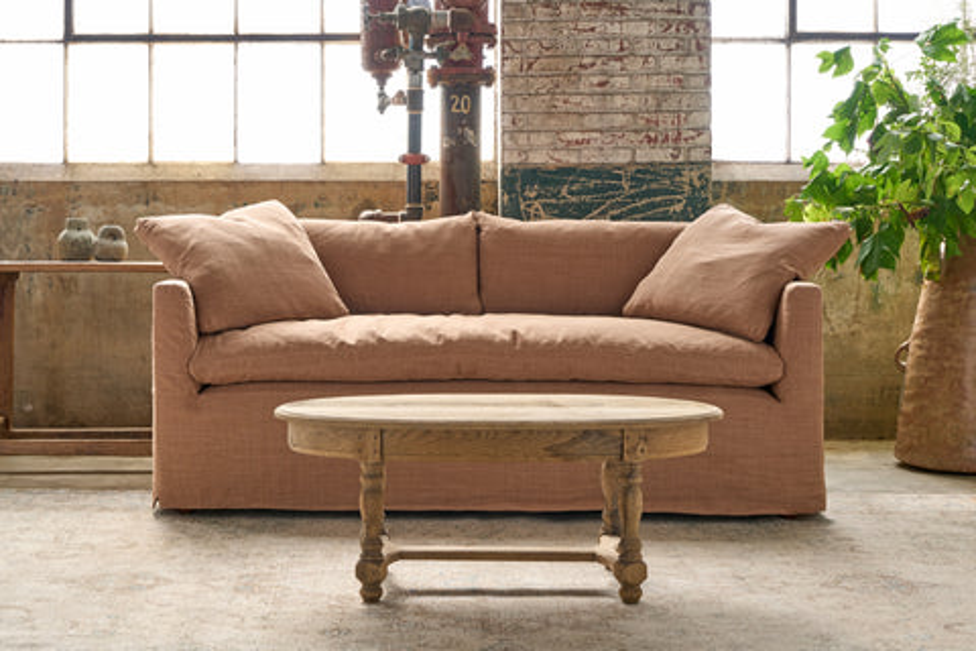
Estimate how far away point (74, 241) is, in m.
4.090
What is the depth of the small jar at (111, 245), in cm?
408.6
